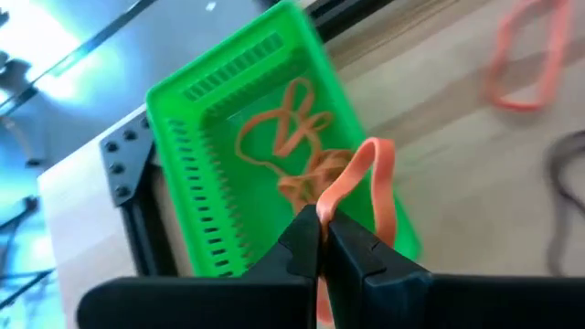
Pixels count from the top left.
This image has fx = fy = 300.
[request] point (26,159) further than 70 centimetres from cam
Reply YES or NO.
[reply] YES
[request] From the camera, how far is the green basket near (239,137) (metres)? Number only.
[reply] 0.217
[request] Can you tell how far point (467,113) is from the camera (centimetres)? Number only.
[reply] 17.7
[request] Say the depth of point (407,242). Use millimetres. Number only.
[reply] 144
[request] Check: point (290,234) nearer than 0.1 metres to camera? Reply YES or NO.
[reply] YES
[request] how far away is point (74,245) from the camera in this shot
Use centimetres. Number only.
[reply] 26.9
